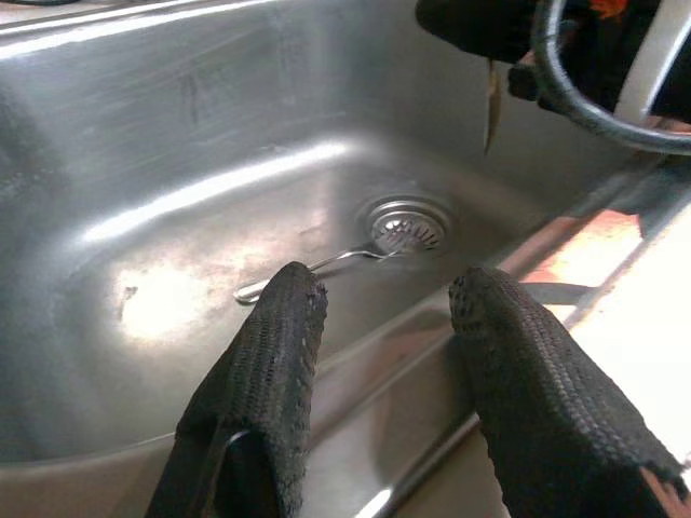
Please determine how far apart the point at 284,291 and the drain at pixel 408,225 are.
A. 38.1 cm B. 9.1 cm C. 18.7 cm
A
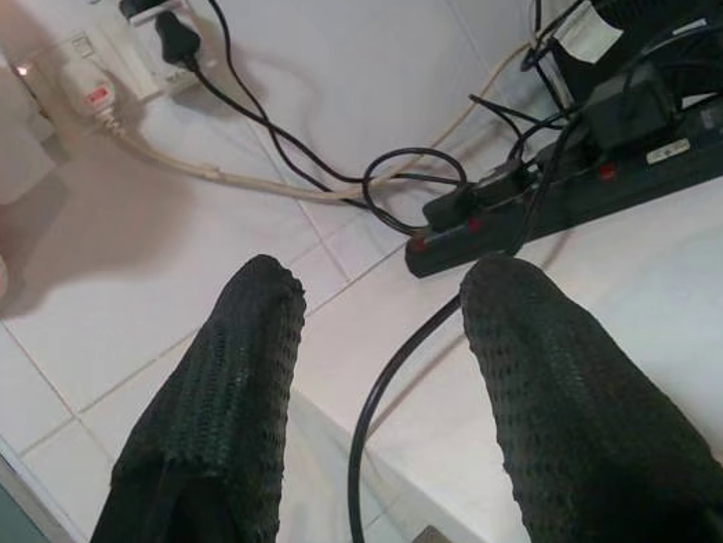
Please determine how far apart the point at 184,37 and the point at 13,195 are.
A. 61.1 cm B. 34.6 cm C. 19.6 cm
C
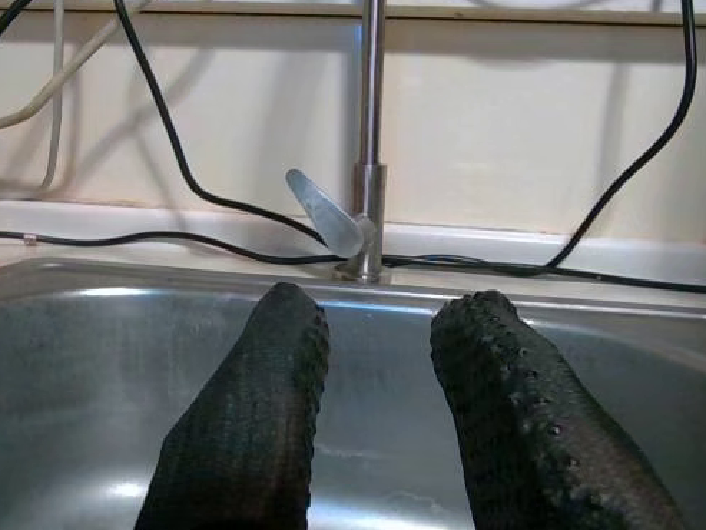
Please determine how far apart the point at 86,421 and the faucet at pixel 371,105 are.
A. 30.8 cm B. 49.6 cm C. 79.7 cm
A
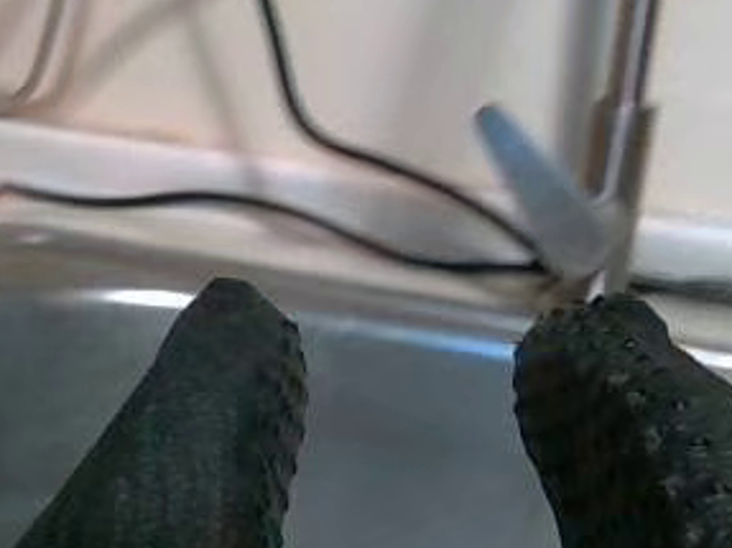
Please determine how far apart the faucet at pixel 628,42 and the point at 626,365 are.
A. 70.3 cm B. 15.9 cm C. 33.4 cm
C
